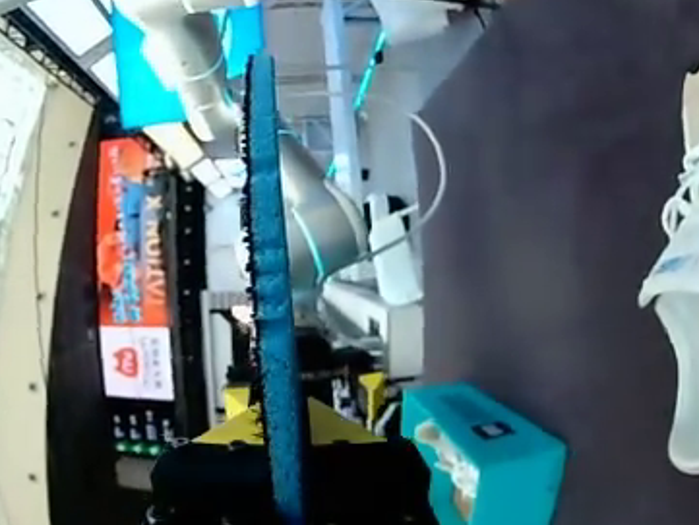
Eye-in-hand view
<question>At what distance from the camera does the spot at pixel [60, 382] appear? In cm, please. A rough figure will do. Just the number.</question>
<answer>465</answer>
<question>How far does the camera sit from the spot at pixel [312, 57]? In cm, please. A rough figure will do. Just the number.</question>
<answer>417</answer>
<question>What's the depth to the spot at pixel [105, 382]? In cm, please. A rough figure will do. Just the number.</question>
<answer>587</answer>
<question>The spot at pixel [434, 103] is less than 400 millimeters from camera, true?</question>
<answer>no</answer>
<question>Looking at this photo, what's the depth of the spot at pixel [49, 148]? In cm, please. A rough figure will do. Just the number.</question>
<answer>452</answer>
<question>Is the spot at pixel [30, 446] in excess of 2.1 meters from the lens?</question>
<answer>yes</answer>
